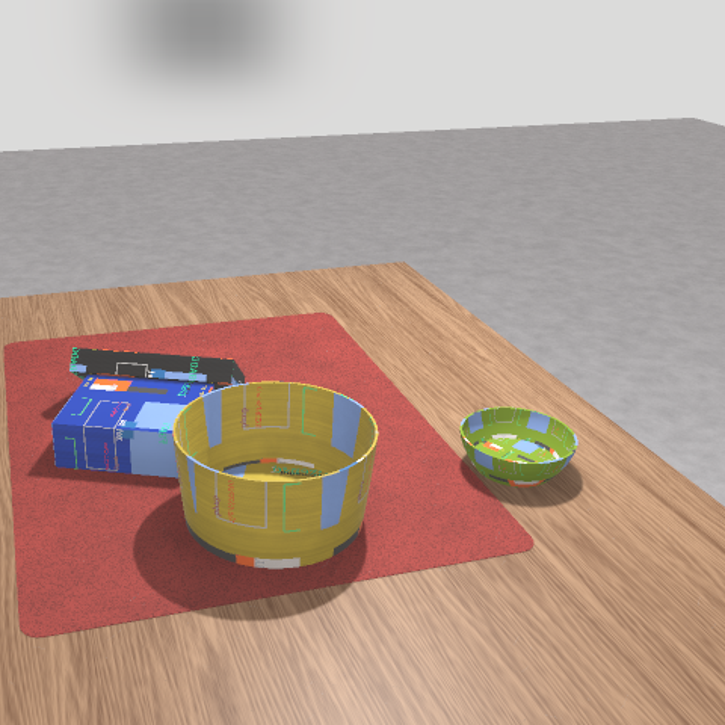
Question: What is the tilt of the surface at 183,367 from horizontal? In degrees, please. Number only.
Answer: 53

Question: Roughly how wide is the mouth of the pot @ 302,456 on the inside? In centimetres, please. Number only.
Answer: 16.5

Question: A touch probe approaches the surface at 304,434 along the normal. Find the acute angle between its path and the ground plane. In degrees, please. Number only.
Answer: 6

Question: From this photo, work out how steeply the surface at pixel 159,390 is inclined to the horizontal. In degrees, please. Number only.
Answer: 0

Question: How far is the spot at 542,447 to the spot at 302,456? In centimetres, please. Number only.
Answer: 23.5

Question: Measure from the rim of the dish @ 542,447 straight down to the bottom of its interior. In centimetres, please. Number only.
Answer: 2.7

